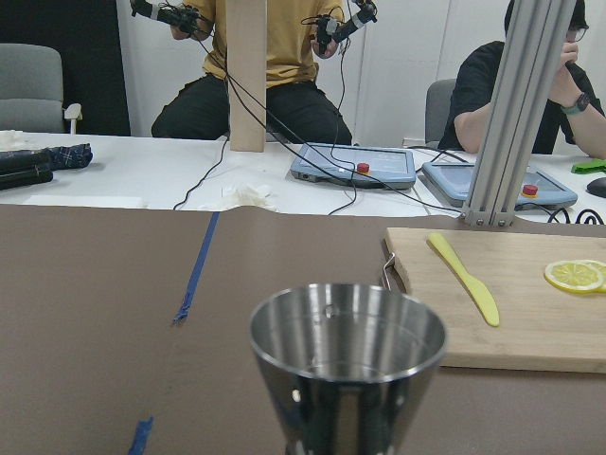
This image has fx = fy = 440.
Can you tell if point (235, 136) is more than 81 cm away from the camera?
yep
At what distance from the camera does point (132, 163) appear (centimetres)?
109.2 cm, roughly.
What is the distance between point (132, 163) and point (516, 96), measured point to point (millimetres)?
Straight line: 877 mm.
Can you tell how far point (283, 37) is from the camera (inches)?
That's 59.3 in.
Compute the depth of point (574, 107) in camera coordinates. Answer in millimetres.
Looks like 1214 mm.
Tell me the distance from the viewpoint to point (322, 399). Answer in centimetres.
Roughly 17.2 cm from the viewpoint.
